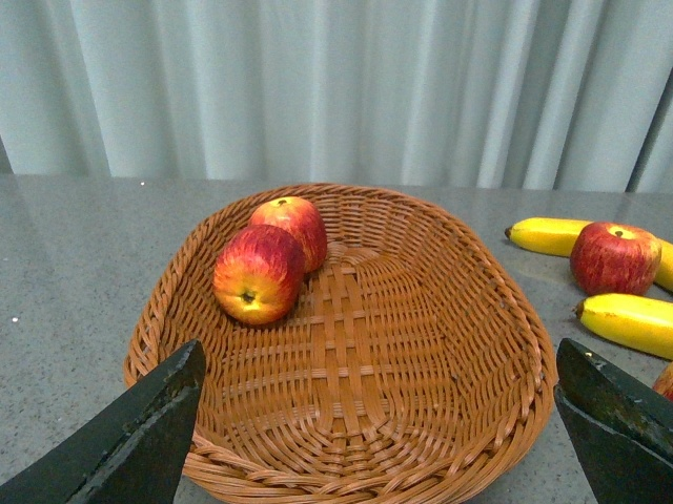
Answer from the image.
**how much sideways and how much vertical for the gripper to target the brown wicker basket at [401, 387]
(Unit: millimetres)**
right: 34 millimetres, down: 142 millimetres

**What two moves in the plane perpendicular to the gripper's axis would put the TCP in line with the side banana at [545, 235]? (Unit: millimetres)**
right: 220 millimetres, down: 137 millimetres

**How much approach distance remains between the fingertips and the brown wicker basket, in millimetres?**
118 millimetres

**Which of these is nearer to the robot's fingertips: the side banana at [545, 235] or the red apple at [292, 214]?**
the red apple

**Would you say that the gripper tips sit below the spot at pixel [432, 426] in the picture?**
no

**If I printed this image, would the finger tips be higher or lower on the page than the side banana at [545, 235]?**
lower

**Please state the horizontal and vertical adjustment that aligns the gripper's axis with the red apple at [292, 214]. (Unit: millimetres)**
left: 45 millimetres, down: 74 millimetres

